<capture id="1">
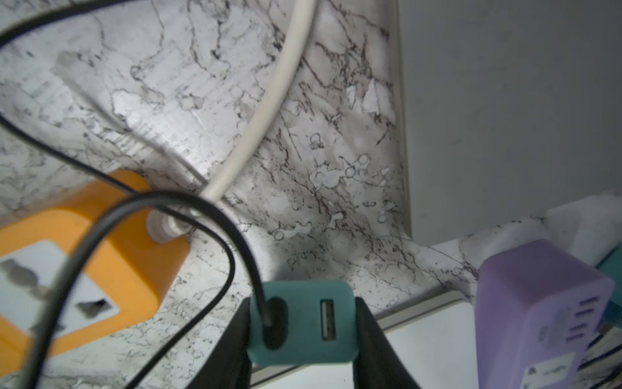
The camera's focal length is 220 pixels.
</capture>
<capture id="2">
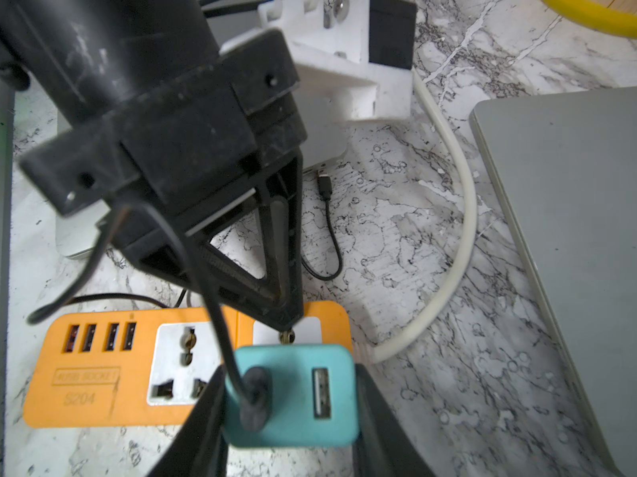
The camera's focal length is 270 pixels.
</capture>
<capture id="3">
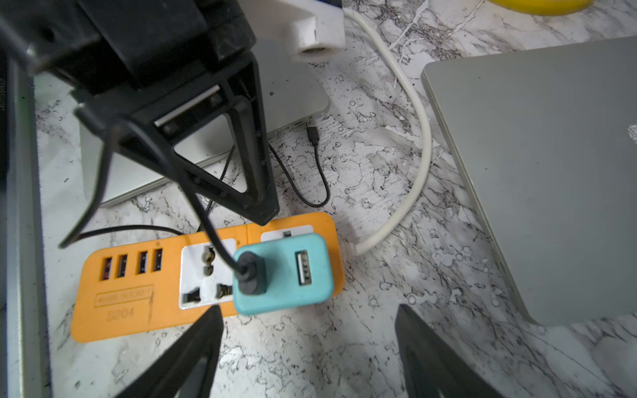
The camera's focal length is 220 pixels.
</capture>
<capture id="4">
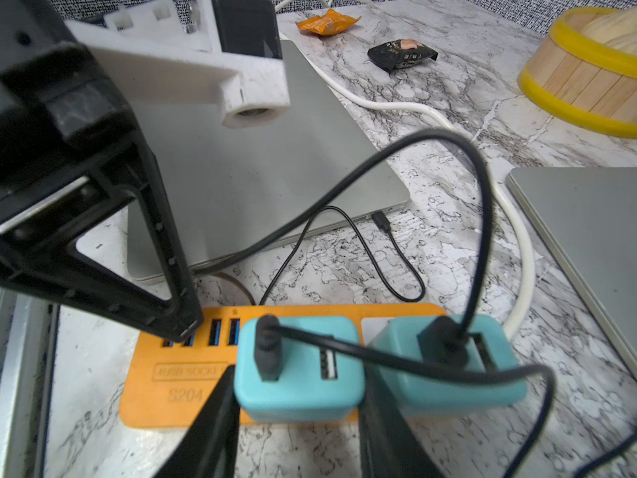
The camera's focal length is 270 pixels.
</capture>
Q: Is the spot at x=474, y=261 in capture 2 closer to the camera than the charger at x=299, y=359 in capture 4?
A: no
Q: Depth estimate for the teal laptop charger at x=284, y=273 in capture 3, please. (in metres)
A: 0.090 m
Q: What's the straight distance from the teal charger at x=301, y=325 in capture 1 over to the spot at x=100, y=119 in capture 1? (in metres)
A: 0.106 m
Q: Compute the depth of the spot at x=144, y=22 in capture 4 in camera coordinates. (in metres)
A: 0.103 m
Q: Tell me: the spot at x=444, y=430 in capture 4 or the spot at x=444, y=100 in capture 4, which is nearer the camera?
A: the spot at x=444, y=430 in capture 4
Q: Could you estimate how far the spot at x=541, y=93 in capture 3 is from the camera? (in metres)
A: 0.204 m
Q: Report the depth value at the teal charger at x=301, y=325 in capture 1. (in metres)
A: 0.078 m
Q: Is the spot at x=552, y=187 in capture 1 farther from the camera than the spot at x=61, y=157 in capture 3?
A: no
